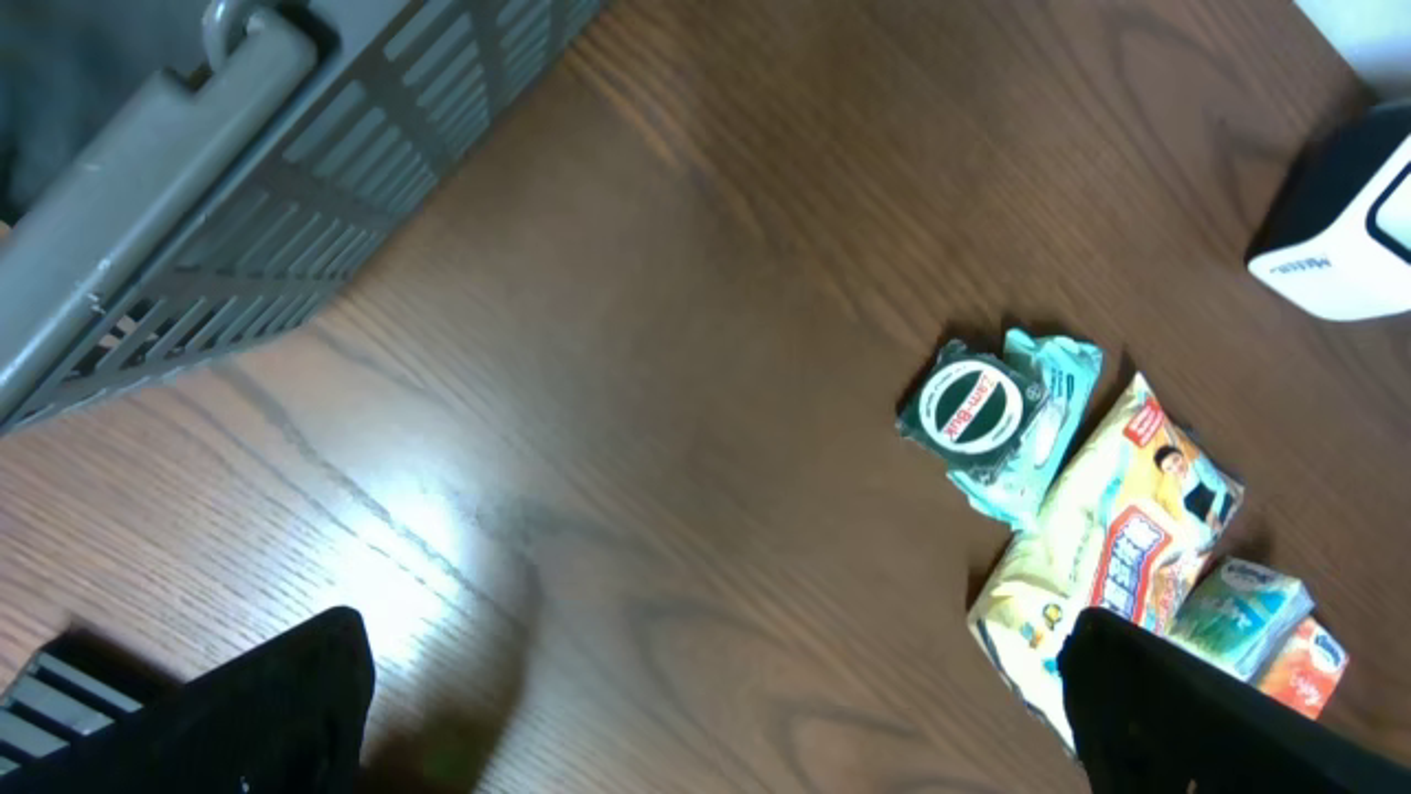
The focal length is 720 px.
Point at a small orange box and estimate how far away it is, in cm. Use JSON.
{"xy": [1319, 660], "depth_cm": 46.9}
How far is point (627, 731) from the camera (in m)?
0.431
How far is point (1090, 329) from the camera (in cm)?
45.7
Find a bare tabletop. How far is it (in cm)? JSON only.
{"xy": [664, 398], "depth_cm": 41.5}
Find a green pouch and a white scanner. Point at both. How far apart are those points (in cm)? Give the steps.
Green pouch: pixel (1004, 409), depth ≈ 40.1 cm
White scanner: pixel (1348, 221), depth ≈ 40.8 cm
Difference in the image plane ≈ 22.9 cm
Depth difference = 40.8 - 40.1 = 0.7 cm
Total distance = √(difference in the image plane² + depth difference²) = √(22.9² + 0.7²) = 22.9 cm
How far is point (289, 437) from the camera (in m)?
0.383
